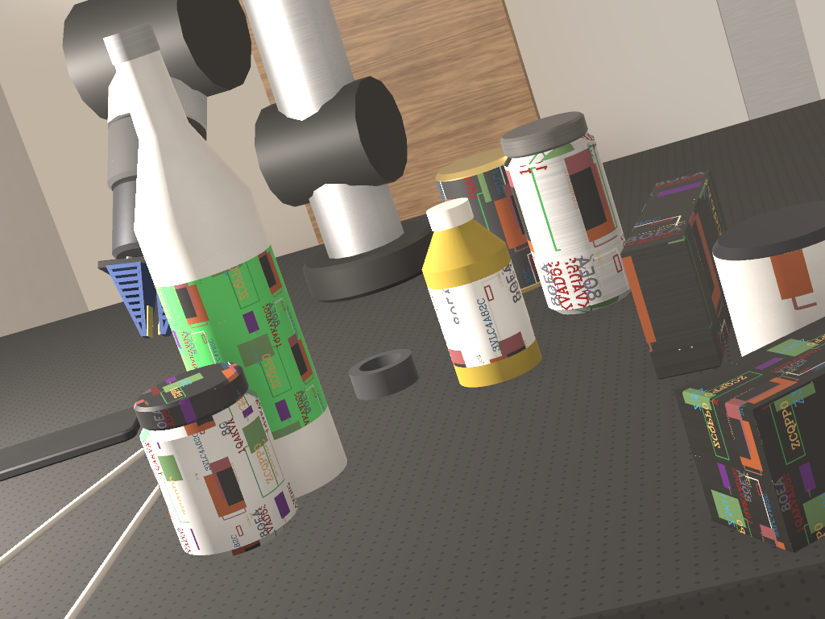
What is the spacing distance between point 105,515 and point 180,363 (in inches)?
14.66

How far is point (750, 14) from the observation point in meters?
2.77

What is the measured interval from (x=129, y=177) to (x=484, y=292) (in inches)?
11.68

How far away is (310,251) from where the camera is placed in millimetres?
1737

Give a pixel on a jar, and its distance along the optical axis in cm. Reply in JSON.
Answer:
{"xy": [215, 461], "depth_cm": 89.1}

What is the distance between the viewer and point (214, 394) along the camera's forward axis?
890 millimetres

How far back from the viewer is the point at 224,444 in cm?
89.2

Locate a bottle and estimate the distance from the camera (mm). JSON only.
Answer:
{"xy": [220, 266], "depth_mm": 937}

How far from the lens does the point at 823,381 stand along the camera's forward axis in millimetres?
687

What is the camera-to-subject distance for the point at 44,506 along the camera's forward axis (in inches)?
44.47

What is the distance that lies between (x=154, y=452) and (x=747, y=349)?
34.2 cm

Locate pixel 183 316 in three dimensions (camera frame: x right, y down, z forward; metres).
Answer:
(-0.139, 0.004, 0.950)

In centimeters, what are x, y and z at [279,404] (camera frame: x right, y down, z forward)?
(-8.1, 5.8, 96.1)

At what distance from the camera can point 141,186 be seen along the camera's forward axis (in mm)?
945

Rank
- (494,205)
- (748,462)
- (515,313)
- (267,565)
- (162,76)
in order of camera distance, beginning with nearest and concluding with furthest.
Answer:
(748,462)
(267,565)
(162,76)
(515,313)
(494,205)

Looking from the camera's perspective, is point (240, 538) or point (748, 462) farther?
point (240, 538)

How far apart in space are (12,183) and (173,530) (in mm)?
5218

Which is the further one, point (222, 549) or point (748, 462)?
point (222, 549)

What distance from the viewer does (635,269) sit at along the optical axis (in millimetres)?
946
